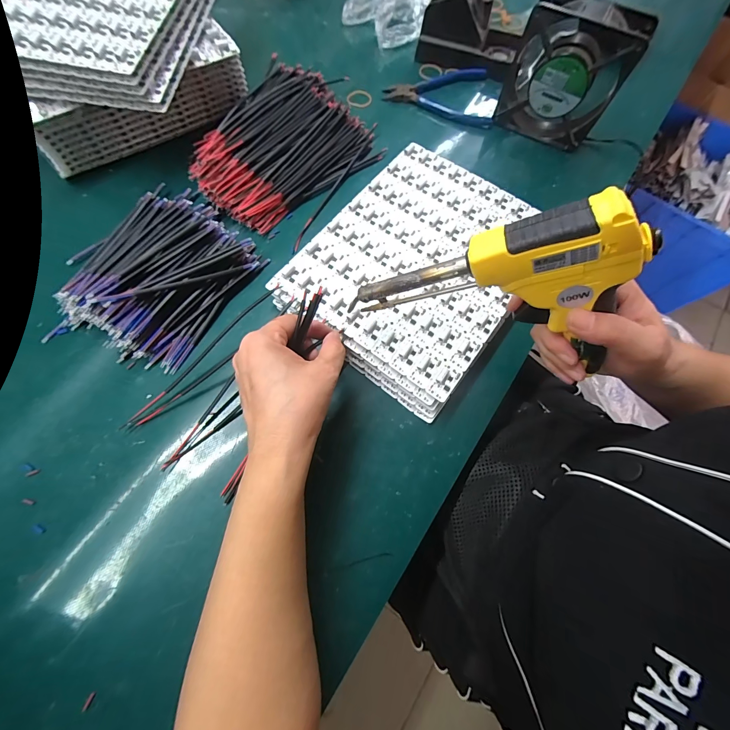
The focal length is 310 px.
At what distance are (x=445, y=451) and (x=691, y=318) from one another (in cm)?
173.3

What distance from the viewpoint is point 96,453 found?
0.893ft

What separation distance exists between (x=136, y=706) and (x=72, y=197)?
1.631ft

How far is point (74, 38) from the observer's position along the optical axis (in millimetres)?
289

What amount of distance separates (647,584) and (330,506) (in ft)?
0.66

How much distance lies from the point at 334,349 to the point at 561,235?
0.16 meters

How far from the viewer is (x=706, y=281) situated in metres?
1.13

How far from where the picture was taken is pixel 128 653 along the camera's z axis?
0.23 m

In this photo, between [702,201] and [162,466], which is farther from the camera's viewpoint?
[702,201]

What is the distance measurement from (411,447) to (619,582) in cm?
15.9

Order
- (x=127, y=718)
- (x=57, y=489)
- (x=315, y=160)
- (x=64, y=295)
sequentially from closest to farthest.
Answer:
(x=127, y=718) < (x=57, y=489) < (x=64, y=295) < (x=315, y=160)

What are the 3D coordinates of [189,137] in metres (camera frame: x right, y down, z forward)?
(-0.230, -0.298, 0.410)

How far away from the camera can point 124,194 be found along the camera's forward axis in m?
0.38

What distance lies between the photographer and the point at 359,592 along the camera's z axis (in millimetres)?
248

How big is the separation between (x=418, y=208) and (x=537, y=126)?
9.64 inches

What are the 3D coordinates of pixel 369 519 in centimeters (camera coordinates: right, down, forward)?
(0.3, 13.1, 26.5)

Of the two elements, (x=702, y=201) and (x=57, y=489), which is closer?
(x=57, y=489)

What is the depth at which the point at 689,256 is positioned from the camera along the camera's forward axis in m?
1.10

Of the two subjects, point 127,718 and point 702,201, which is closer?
point 127,718

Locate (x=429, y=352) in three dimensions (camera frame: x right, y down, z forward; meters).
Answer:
(0.058, -0.011, 0.281)

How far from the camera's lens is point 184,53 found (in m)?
0.34

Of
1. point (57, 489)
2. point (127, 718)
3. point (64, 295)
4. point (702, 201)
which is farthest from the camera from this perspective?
point (702, 201)

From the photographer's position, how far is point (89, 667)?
22.4cm
